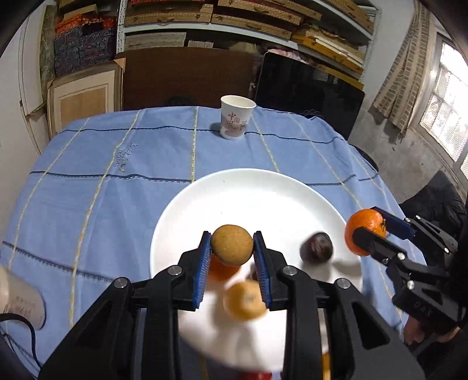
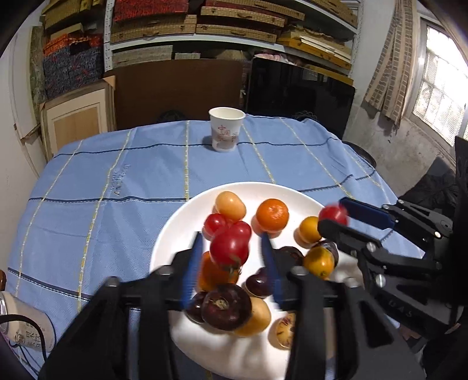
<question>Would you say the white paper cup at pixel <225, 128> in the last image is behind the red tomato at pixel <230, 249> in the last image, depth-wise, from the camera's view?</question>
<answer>yes</answer>
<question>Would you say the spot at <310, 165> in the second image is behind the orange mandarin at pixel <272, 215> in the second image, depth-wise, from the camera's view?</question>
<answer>yes</answer>
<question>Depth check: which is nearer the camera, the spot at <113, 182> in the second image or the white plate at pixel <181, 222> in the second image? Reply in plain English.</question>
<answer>It's the white plate at pixel <181, 222> in the second image.</answer>
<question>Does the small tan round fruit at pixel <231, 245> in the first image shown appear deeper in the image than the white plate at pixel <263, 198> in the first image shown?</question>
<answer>no</answer>
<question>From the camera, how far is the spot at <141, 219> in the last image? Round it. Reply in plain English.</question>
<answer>Roughly 23 cm.</answer>
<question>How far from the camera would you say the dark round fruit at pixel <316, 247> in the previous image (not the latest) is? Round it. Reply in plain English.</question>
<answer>About 20 cm from the camera.</answer>
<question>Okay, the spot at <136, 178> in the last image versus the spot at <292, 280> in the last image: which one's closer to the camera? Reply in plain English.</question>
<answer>Should be the spot at <292, 280> in the last image.</answer>
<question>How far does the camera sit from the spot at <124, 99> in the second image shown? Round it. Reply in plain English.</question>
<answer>The spot at <124, 99> in the second image shown sits about 87 cm away.</answer>
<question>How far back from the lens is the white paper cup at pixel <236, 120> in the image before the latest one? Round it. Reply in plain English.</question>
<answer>I'd say 34 cm.</answer>
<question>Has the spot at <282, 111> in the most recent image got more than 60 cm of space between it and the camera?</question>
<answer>yes</answer>
